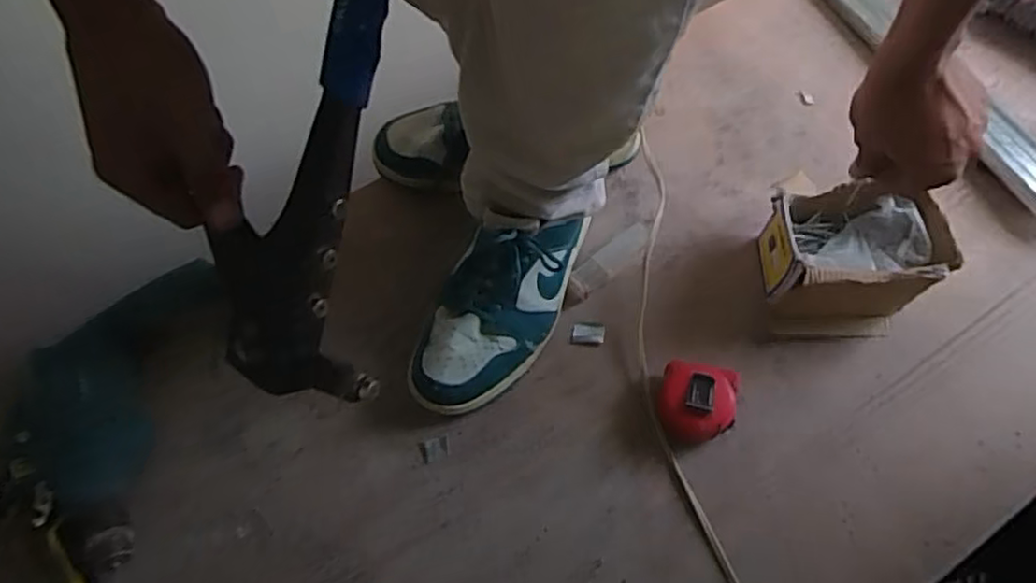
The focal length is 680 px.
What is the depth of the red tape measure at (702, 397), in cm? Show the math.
Opposite edges: (697, 362), (697, 444)
Physical size ≈ 7.0 cm
Size in the image = 444 - 362 = 82 px
Depth = focal length · physical size / size in the image = 680 · 7.0 / 82 = 58.0 cm
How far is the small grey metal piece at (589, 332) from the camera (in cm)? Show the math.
Opposite edges: (571, 333), (605, 335)
Physical size ≈ 3.2 cm
Size in the image = √((605 - 571)² + (335 - 333)²) = 34 px
Depth = focal length · physical size / size in the image = 680 · 3.2 / 34 = 64.0 cm
